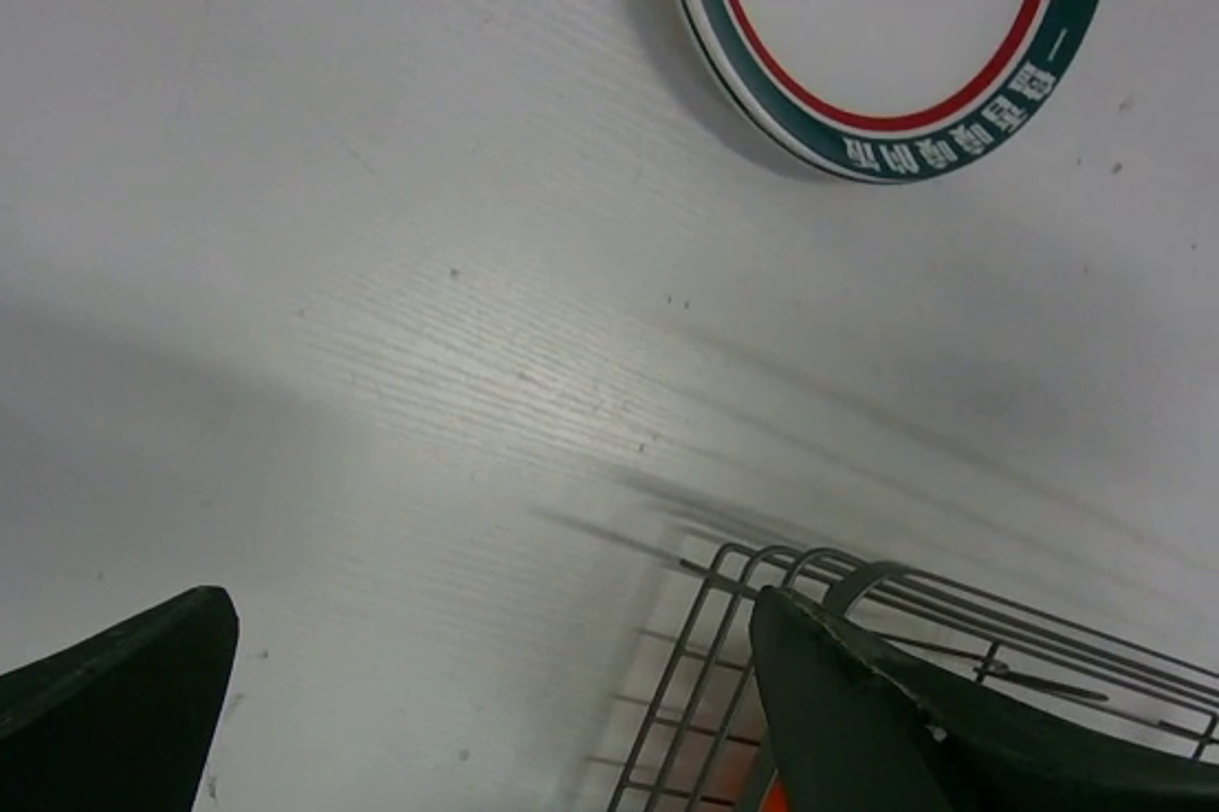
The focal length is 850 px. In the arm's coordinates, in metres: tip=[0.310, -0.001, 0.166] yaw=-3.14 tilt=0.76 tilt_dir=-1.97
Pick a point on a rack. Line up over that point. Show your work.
Rack: pixel (692, 810)
Spot straight below the gripper: (339, 462)
Gap right in the picture: about 0.121 m
Gap up in the picture: about -0.136 m
Picture right, in the arm's axes = (cos(yaw), sin(yaw)) = (cos(-3.14), sin(-3.14)) = (-1.000, -0.002)
Picture up, in the arm's axes = (-sin(yaw), cos(yaw)) = (0.002, -1.000)
Move = gap right * picture right + gap up * picture up = 0.121 * (-1.000, -0.002) + (-0.136) * (0.002, -1.000) = (-0.121, 0.136) m
Target = tip + move = (0.310, -0.001) + (-0.121, 0.136) = (0.189, 0.135) m
Distance to move = sqrt((-0.121)^2 + 0.136^2) = 0.182 m
Lined up before moving (within 0.02 m)? 0.182 >= 0.02, so no
